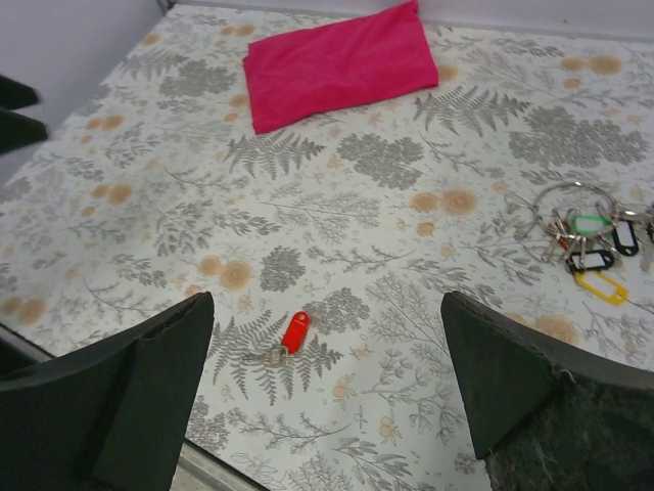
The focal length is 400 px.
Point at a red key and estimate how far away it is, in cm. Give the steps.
Position in the image: (300, 321)
Edges: (288, 349), (305, 313)
Apparent size = sqrt((305 - 288)**2 + (349 - 313)**2) = 40 px
True size ~ 4.3 cm
Distance = focal length * true size / apparent size = 400 * 4.3 / 40 = 43.0 cm
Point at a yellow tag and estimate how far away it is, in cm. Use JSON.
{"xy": [611, 292], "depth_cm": 39.9}
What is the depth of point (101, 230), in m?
0.582
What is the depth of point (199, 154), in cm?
61.8
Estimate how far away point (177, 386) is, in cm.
11.4
